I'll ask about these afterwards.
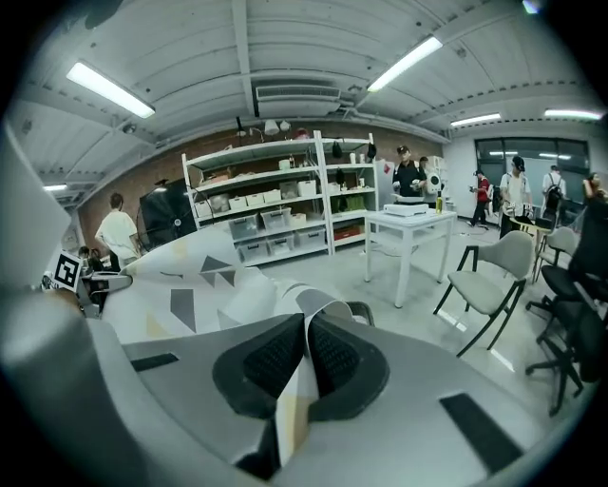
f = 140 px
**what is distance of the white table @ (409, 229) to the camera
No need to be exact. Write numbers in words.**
eighty-seven centimetres

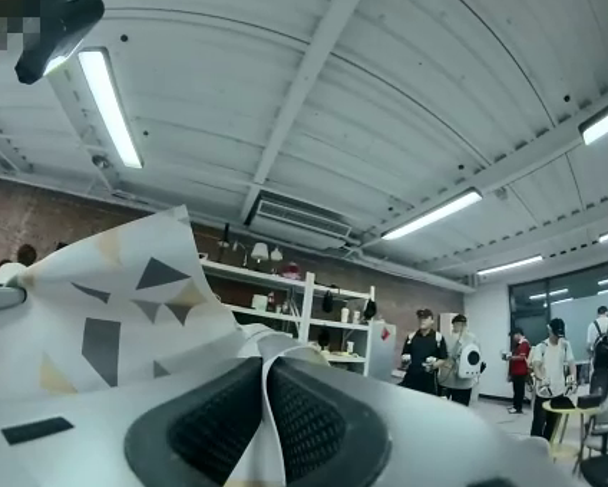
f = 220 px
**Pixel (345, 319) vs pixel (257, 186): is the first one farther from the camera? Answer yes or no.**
yes

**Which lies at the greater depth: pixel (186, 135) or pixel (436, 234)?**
pixel (436, 234)

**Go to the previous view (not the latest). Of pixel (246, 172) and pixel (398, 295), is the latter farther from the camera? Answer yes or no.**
no

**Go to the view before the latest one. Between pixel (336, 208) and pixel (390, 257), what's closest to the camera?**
pixel (390, 257)

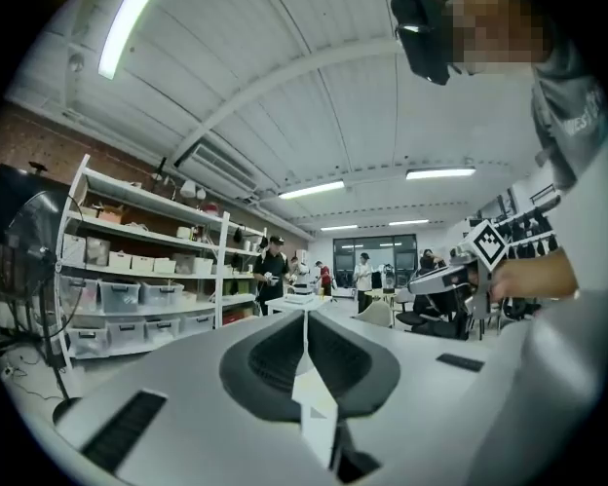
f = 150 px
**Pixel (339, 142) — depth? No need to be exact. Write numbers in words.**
one hundred eighty-eight centimetres

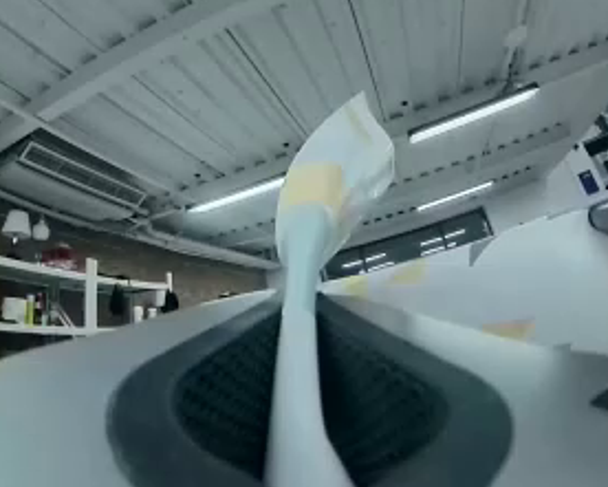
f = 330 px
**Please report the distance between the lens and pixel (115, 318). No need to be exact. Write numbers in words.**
three hundred twenty-eight centimetres

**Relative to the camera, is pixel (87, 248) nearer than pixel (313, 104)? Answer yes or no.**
no

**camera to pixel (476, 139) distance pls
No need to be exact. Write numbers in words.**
four hundred centimetres

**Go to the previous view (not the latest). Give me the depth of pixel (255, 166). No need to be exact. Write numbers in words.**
two hundred twenty-two centimetres

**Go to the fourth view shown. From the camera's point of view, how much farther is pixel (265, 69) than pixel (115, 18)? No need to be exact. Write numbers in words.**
sixty-seven centimetres

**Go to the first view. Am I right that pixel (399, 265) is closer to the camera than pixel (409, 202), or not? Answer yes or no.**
no

